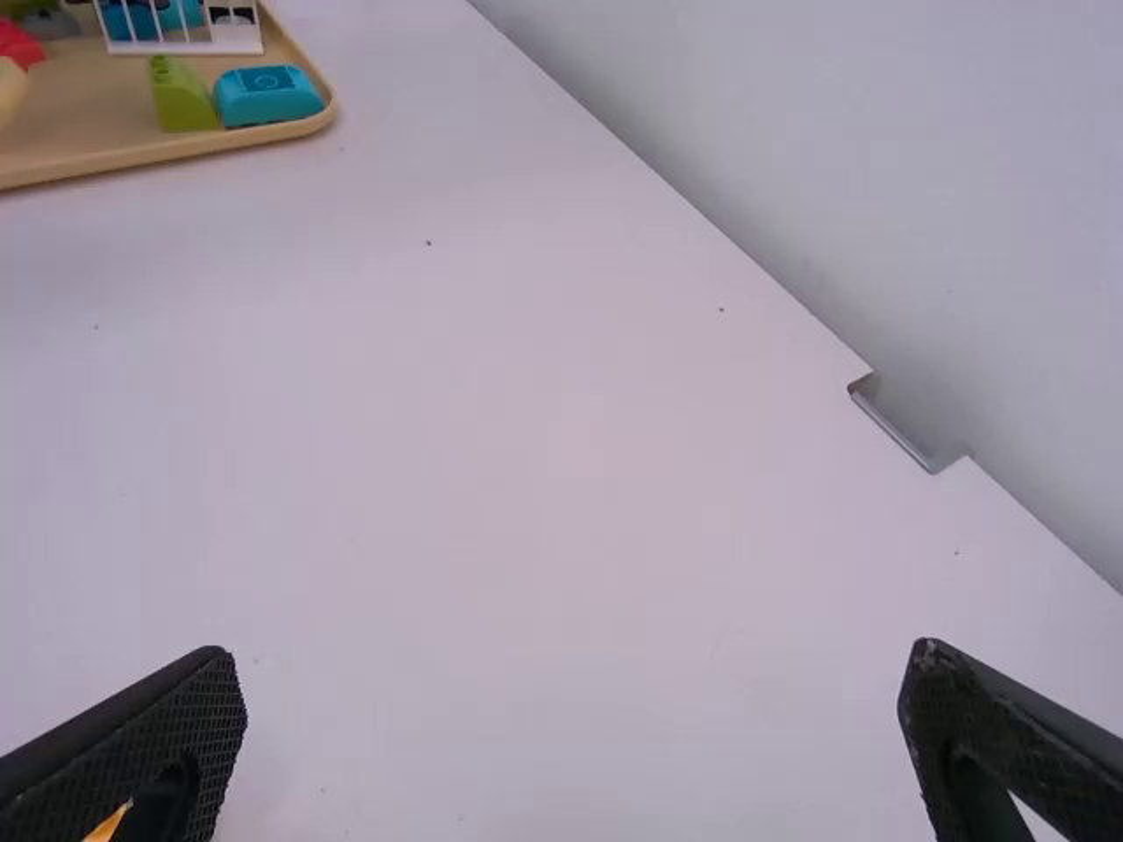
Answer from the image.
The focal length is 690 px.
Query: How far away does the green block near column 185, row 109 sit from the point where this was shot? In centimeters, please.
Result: Roughly 41.1cm.
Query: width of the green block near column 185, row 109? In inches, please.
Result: Roughly 1.2in.
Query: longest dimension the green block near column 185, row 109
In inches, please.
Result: Roughly 1.6in.
